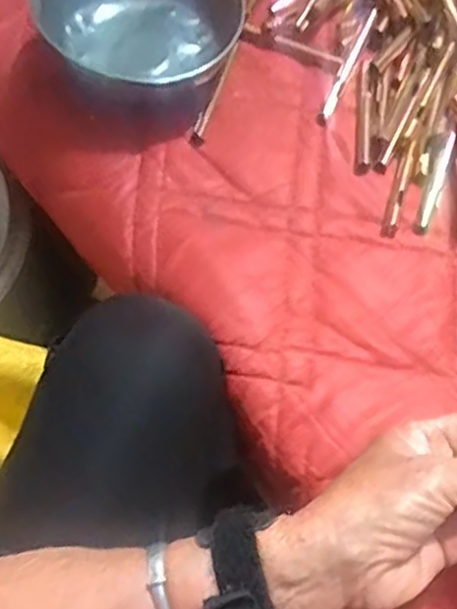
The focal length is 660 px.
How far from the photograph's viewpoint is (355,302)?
1.401 ft

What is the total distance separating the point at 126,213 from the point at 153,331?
122mm

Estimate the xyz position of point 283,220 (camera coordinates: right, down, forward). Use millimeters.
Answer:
(37, -56, 456)

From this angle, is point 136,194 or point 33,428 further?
point 136,194

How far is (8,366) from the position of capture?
53.0 cm

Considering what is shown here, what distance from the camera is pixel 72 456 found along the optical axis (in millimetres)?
379

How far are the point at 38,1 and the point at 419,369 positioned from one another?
35.9 cm

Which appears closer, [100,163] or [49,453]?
[49,453]

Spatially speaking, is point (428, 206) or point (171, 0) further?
point (171, 0)

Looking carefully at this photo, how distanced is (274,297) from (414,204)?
120 mm

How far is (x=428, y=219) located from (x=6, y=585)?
1.114 ft

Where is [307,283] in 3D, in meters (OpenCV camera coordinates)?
(0.051, -0.013, 0.434)

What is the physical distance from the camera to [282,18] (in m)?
0.514

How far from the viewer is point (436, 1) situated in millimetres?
500

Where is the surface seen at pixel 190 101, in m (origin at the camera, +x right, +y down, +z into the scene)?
(-0.026, -0.137, 0.466)

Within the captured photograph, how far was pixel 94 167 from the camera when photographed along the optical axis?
1.551 ft

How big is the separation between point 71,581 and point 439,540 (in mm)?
178

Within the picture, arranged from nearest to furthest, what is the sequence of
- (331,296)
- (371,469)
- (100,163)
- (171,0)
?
(371,469), (331,296), (100,163), (171,0)

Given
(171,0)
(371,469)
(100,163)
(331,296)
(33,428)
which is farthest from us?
(171,0)

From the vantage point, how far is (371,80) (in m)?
0.496

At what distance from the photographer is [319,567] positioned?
11.10 inches

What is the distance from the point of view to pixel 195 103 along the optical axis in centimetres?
46.9

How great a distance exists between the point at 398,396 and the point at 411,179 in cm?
15.9
